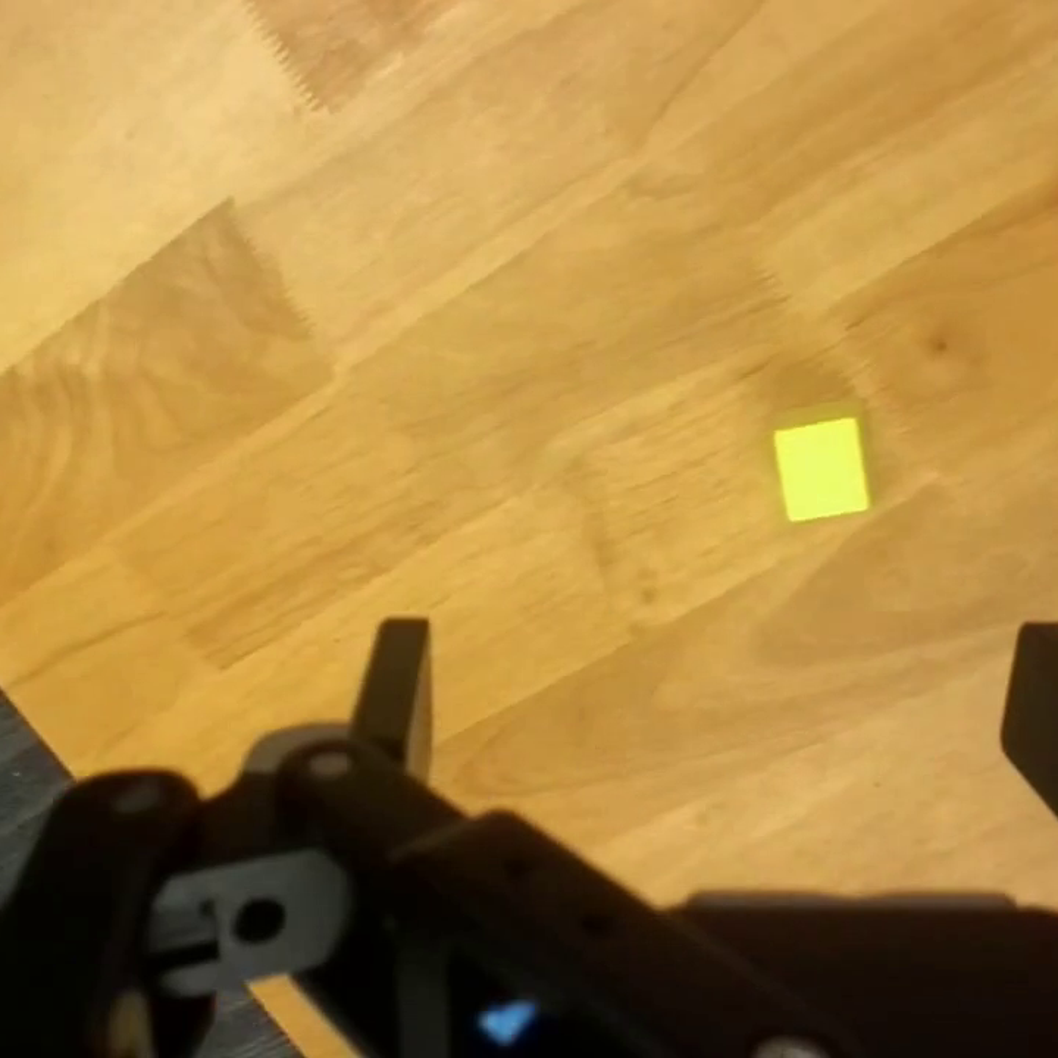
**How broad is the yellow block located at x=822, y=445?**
0.029 m

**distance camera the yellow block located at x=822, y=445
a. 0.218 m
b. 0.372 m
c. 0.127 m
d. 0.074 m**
b.

